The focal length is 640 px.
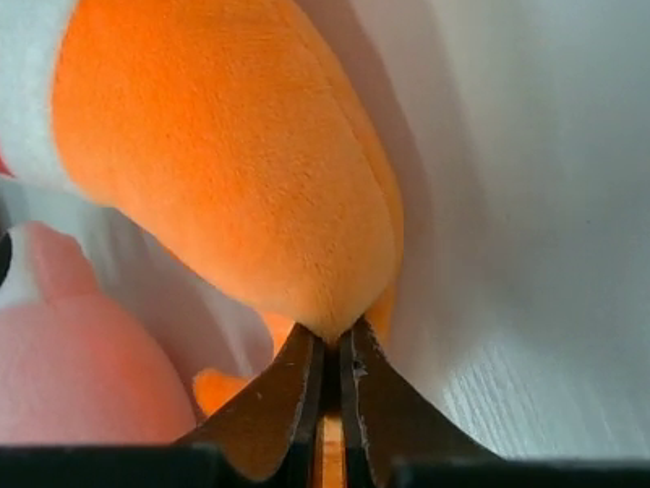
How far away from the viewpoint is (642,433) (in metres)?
0.131

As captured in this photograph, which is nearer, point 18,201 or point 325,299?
point 325,299

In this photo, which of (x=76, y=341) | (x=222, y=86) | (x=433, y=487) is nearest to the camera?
(x=433, y=487)

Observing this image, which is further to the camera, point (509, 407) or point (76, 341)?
point (76, 341)

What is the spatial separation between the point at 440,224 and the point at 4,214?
0.747 ft

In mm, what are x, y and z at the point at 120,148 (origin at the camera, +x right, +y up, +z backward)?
(-42, 20, -132)

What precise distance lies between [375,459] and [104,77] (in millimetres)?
96

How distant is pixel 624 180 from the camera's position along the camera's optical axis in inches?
5.07

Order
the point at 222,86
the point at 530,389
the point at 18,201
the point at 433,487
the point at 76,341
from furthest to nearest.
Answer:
the point at 18,201
the point at 76,341
the point at 530,389
the point at 222,86
the point at 433,487

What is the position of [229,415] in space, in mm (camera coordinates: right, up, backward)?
(-13, -23, -87)

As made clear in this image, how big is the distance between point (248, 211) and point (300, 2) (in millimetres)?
77

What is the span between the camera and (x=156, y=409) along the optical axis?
0.585ft

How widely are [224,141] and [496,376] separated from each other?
0.084 meters

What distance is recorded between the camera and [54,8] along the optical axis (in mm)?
127

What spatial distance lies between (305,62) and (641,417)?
0.103m

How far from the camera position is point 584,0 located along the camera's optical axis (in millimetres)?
130

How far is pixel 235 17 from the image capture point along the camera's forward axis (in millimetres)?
128

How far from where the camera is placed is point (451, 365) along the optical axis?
0.158 metres

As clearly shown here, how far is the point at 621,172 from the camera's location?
5.08 inches

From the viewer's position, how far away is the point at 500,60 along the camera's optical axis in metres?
0.142

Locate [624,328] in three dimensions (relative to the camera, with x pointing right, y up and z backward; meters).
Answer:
(0.064, -0.018, -0.132)

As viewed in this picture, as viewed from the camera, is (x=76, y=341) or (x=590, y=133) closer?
(x=590, y=133)

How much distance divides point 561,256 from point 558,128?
28 mm
